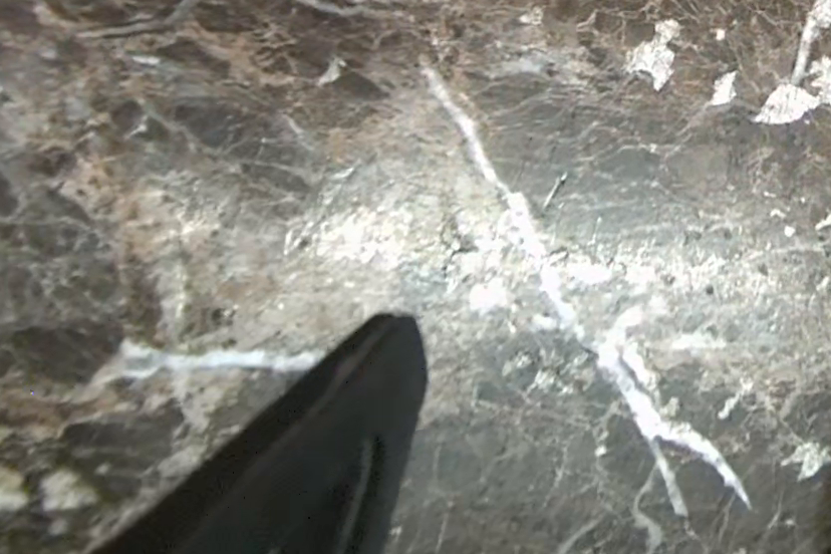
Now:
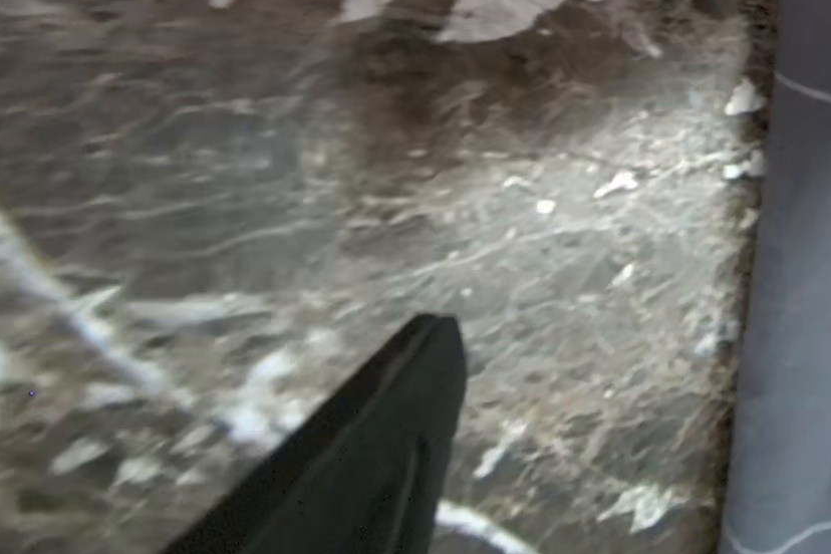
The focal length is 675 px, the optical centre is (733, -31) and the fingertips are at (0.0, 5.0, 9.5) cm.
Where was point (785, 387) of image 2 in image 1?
out of view
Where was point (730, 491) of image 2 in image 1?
out of view
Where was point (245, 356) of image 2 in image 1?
[617, 308]
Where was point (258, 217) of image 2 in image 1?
[645, 217]
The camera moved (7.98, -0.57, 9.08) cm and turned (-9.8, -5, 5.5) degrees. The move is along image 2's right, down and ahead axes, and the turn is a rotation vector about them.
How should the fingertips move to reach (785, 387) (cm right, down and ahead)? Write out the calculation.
In image 1: out of view, so can't triangulate
Estimated depth ≈ 13.9 cm
Right of the camera ≈ 1.1 cm
Down from the camera ≈ 8.1 cm
Offset = (right, down, depth) − fingertips = (1.1, 8.1, 13.9) − (0.0, 5.0, 9.5) = (1.1, 3.1, 4.4) cm
Between the fingers? no
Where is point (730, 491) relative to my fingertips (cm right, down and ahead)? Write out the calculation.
In image 1: out of view, so can't triangulate
Estimated depth ≈ 14.9 cm
Right of the camera ≈ -0.1 cm
Down from the camera ≈ 10.8 cm
Offset = (right, down, depth) − fingertips = (-0.1, 10.8, 14.9) − (0.0, 5.0, 9.5) = (-0.1, 5.8, 5.4) cm
Between the fingers? no
